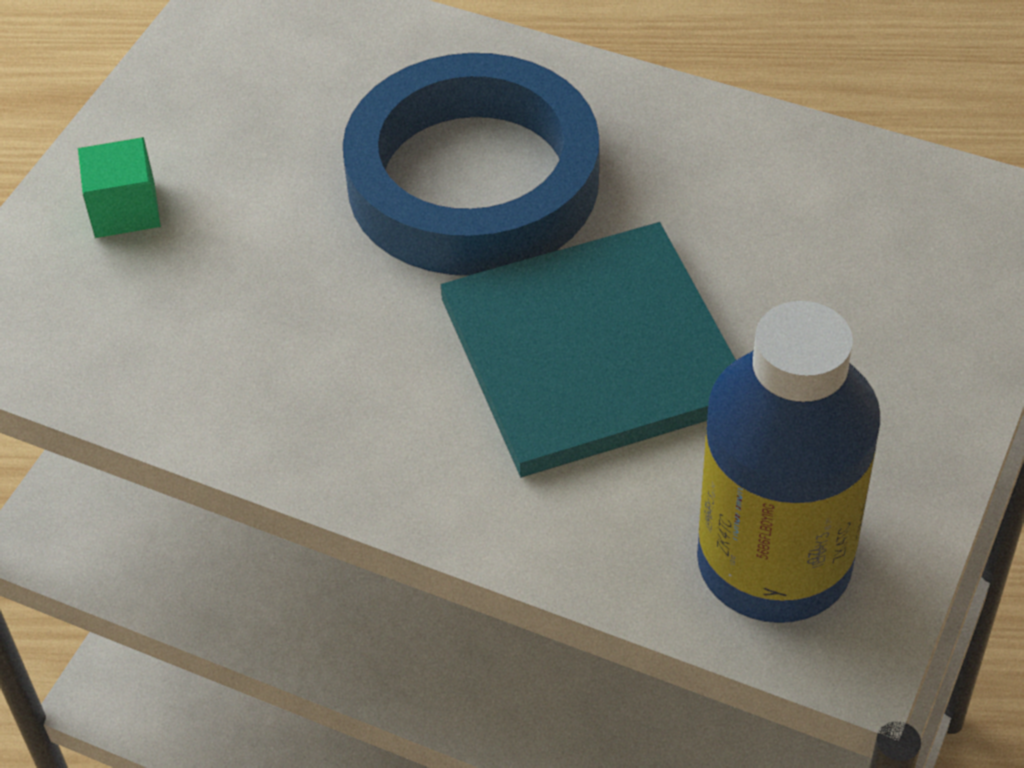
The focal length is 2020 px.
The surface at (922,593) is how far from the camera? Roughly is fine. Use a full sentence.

By my estimate, the surface at (922,593) is 28 inches from the camera.

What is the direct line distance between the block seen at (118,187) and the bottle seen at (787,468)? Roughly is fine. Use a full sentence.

The block seen at (118,187) and the bottle seen at (787,468) are 12 inches apart.

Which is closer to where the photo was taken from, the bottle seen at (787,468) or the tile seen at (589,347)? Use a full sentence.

Of the two, the bottle seen at (787,468) and the tile seen at (589,347), the one nearest the camera is the bottle.

